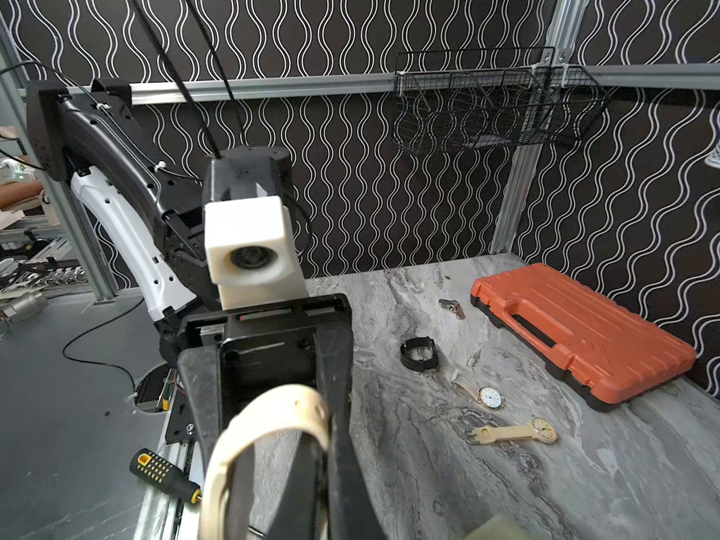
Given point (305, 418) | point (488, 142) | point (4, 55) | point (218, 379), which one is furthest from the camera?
point (488, 142)

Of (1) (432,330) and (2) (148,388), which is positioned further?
(1) (432,330)

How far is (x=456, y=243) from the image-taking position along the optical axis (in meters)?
0.899

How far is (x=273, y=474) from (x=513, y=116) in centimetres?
81.6

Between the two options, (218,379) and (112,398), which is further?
(112,398)

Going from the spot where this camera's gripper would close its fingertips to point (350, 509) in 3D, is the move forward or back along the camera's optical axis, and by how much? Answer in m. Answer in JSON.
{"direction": "back", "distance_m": 0.033}

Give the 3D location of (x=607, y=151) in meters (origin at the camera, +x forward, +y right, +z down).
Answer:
(0.646, 0.477, -0.216)

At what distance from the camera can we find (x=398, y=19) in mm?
569

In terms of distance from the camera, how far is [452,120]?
70.3 cm

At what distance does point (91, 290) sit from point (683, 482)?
1.060m

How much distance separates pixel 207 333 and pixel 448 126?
703 mm

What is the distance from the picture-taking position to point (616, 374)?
0.467 metres

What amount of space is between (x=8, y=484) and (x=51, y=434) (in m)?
0.061

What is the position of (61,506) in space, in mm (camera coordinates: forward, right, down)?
(320, -351, 261)

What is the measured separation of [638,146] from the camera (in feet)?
1.963

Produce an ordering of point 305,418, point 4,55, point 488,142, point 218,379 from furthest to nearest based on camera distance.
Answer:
point 488,142
point 4,55
point 218,379
point 305,418

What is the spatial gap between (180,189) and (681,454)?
2.225 feet

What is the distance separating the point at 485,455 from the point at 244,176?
45.1 cm

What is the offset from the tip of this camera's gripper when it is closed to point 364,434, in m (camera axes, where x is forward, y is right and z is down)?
(0.333, 0.014, 0.165)

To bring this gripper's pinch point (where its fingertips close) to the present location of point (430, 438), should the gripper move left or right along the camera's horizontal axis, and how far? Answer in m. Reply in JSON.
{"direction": "right", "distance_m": 0.105}

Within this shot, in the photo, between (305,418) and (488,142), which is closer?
(305,418)

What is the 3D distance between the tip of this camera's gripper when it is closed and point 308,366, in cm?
7.9

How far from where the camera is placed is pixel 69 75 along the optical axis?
0.454 metres

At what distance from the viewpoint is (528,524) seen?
36.5cm

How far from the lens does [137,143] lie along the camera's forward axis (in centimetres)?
27.8

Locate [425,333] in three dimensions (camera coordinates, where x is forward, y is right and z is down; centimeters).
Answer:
(59.8, 12.1, 11.3)

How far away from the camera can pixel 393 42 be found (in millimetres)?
586
